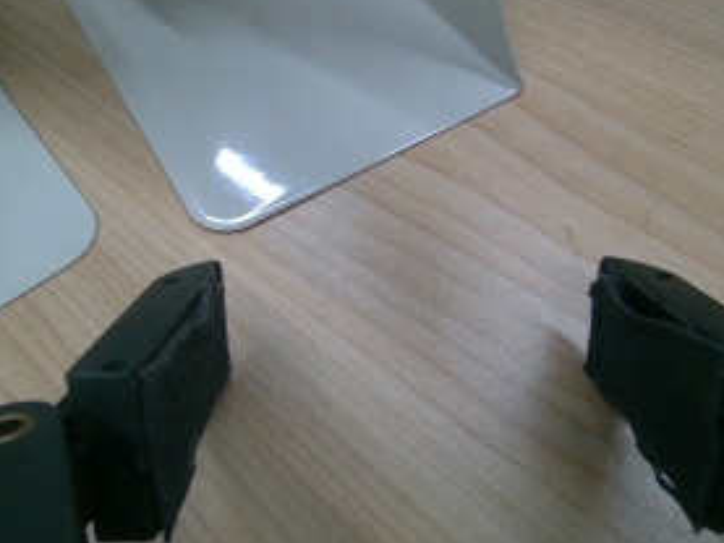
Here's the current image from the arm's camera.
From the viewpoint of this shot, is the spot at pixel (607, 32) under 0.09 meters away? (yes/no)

No.

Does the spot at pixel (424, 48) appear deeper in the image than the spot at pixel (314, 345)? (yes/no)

Yes.

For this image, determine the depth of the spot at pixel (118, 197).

0.126 meters.

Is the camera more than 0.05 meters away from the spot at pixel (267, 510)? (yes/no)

Yes.

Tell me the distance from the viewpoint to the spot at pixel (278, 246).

0.120 meters.

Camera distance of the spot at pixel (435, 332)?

0.111 meters.

